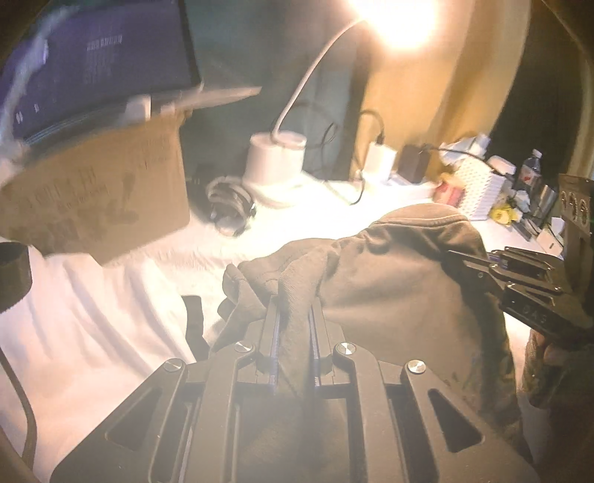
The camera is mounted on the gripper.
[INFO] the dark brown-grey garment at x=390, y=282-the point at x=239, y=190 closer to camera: the dark brown-grey garment at x=390, y=282
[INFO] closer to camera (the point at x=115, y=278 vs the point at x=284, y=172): the point at x=115, y=278
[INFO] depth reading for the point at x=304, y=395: 7.0 cm
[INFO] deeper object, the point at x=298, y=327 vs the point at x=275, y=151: the point at x=275, y=151
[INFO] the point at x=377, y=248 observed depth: 14.0 cm
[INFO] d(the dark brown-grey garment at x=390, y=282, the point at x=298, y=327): 6.6 cm
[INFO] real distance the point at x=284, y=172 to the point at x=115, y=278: 25.4 cm
